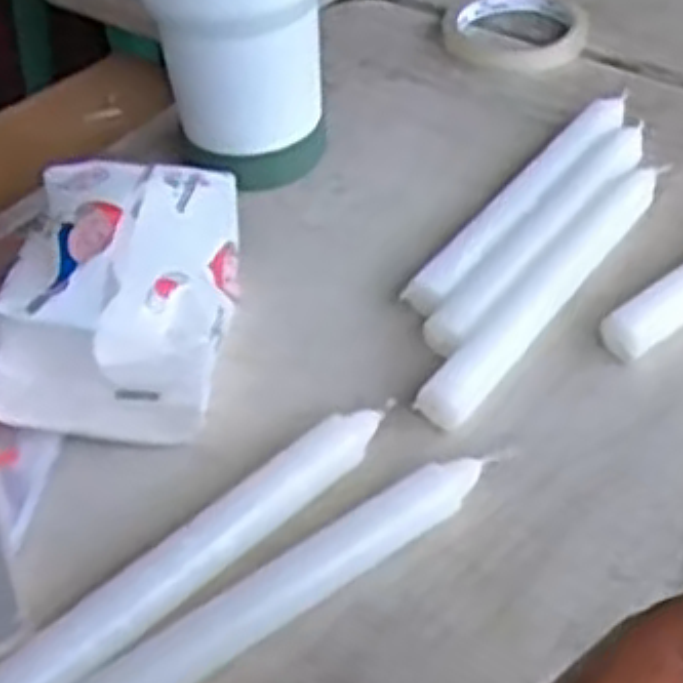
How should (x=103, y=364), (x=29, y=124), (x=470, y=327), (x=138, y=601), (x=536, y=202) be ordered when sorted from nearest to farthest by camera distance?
(x=138, y=601) < (x=103, y=364) < (x=470, y=327) < (x=536, y=202) < (x=29, y=124)

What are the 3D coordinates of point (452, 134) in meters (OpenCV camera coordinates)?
(0.065, -0.121, 0.729)

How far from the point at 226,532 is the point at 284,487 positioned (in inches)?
1.24

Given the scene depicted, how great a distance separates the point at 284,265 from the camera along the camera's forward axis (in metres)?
0.628

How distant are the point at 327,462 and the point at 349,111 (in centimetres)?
29.1

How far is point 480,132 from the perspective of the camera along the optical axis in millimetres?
732

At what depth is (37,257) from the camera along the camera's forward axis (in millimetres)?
561

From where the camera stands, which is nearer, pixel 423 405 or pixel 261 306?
pixel 423 405

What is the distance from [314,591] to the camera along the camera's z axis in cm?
48.1

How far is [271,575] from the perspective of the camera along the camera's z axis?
0.482 metres

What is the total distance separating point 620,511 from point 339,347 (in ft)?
0.513

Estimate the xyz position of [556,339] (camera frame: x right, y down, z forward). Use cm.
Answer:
(9.9, -0.1, 57.7)

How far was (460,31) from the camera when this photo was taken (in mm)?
806

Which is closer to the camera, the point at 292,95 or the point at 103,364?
the point at 103,364

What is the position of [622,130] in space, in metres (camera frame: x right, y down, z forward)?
(0.155, -0.116, 0.686)

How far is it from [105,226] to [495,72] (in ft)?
1.110

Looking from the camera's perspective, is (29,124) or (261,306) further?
(29,124)

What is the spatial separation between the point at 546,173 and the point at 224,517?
0.270 meters

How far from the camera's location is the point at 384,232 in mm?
660

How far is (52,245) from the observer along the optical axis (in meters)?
0.569

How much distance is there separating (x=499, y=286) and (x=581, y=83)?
0.754ft

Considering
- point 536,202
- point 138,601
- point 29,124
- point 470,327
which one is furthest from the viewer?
point 29,124

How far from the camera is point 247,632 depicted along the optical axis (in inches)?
18.47
